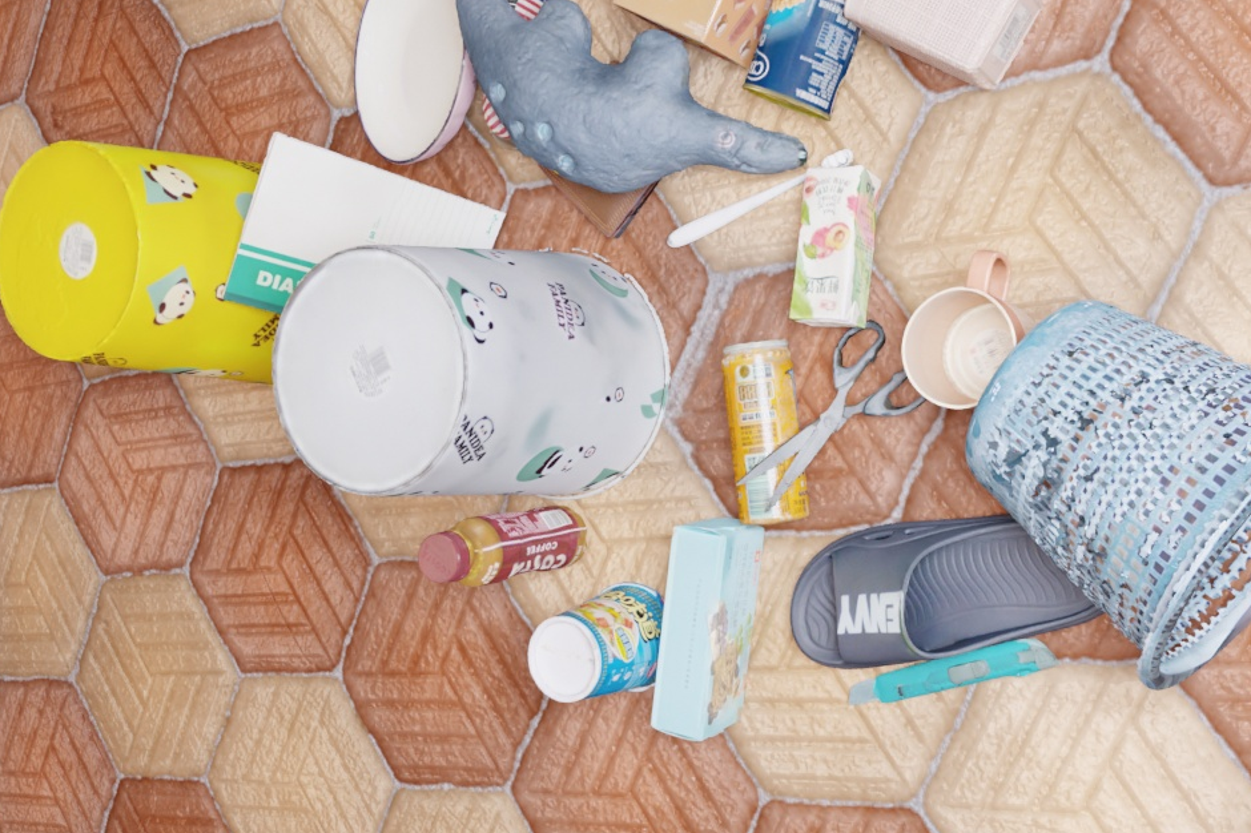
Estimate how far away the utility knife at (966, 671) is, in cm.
95.5
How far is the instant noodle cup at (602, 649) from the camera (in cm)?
103.2
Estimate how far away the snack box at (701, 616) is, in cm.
100.7
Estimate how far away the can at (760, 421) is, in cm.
99.0
